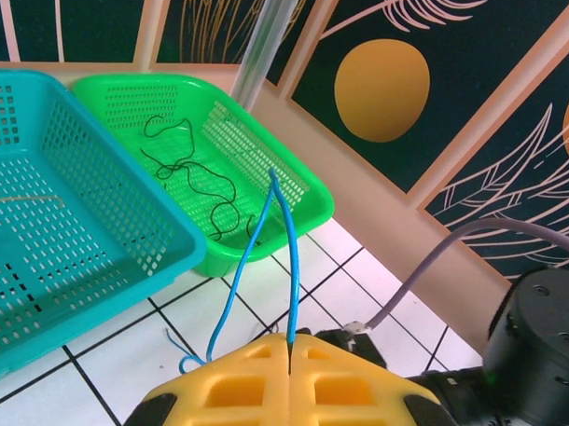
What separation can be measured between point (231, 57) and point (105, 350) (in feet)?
1.924

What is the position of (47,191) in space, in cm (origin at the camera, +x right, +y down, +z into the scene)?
(-30.8, -2.8, 47.5)

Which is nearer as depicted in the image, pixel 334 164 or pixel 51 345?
pixel 51 345

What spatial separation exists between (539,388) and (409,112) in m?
0.550

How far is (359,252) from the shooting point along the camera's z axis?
0.683 metres

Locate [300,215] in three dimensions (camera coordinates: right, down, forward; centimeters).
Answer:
(2.7, 0.5, 60.9)

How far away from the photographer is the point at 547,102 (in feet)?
1.713

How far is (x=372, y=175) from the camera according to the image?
714 mm

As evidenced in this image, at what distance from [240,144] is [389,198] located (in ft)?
0.980

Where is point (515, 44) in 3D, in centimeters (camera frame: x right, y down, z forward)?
(32.9, -24.1, 52.5)

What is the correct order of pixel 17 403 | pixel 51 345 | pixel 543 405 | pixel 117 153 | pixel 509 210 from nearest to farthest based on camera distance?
pixel 543 405
pixel 51 345
pixel 17 403
pixel 117 153
pixel 509 210

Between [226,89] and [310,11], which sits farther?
[226,89]

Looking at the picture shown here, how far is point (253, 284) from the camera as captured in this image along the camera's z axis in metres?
0.520

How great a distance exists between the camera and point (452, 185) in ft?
2.072

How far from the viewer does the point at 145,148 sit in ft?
2.017

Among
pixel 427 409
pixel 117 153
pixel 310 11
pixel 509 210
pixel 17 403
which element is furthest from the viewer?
pixel 310 11

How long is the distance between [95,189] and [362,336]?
382 mm

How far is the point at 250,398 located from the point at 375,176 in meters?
0.674

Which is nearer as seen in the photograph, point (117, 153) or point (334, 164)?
point (117, 153)

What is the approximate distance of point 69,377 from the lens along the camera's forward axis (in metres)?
0.344

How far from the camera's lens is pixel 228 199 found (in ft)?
2.018

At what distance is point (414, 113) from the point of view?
2.085 ft

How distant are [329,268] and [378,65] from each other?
14.36 inches
